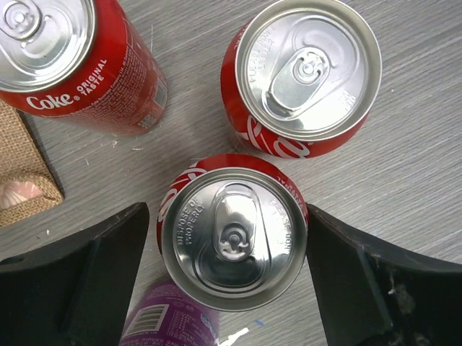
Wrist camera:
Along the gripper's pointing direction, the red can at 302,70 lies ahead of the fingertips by 0.6 inches.
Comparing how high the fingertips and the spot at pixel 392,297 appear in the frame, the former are higher.
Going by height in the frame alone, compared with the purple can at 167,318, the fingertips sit higher.
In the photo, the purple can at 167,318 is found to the left of the gripper.
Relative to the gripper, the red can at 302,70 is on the right.
